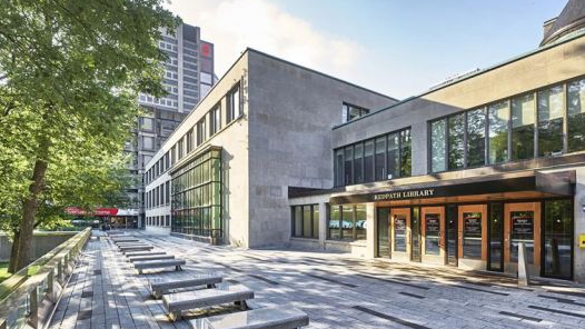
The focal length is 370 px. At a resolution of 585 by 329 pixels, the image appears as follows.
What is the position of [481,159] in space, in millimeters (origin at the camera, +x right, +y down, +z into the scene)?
(7669, -206, 15156)

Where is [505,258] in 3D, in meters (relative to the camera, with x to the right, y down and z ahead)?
(7.47, 3.30, 13.13)

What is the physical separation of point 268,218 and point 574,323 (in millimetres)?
18810

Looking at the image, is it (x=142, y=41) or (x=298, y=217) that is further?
(x=298, y=217)

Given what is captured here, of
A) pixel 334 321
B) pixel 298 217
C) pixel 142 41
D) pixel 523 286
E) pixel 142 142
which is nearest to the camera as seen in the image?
pixel 142 41

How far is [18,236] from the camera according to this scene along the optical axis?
21865 millimetres

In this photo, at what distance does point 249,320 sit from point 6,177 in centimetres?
991

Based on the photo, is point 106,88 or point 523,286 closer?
point 106,88

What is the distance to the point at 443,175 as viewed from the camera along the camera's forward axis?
53.8 ft

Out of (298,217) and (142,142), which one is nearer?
(298,217)

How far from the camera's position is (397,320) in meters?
7.16

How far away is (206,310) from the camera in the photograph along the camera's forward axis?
26.0 feet

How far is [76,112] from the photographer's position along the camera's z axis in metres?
7.00

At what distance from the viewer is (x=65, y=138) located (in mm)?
9850

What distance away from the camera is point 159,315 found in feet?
24.6

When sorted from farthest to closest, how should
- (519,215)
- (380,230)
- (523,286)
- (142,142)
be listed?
1. (142,142)
2. (380,230)
3. (519,215)
4. (523,286)

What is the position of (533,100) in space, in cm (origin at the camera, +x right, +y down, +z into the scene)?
(875, -233, 1354)

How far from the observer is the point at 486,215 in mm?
13795

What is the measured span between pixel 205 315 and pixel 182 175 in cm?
3235

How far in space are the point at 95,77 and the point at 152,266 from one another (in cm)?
708

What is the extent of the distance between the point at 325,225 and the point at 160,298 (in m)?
14.3

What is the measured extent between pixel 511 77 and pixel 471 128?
2503 mm

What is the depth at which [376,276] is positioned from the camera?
1240 centimetres
